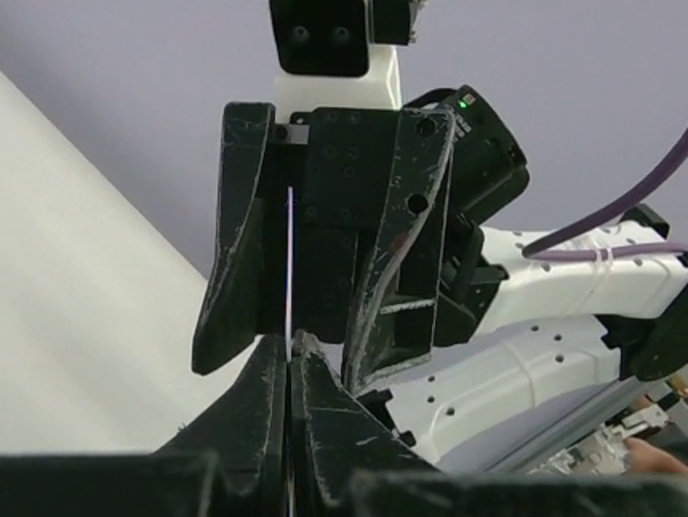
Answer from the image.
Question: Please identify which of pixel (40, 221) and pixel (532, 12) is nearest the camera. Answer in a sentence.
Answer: Pixel (40, 221) is closer.

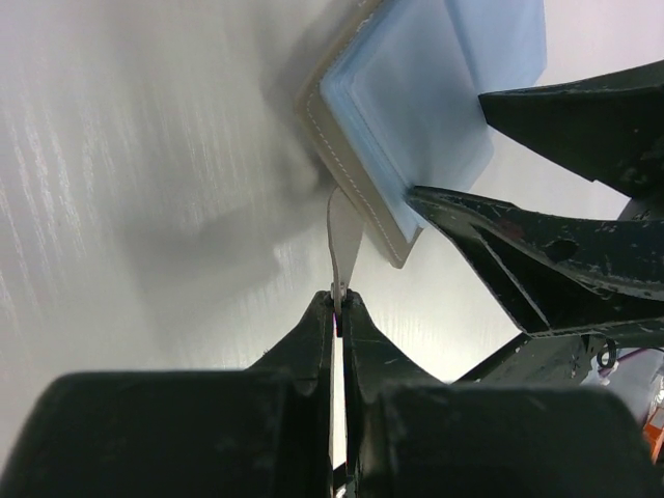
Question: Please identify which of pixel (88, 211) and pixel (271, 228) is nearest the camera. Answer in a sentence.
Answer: Pixel (88, 211) is closer.

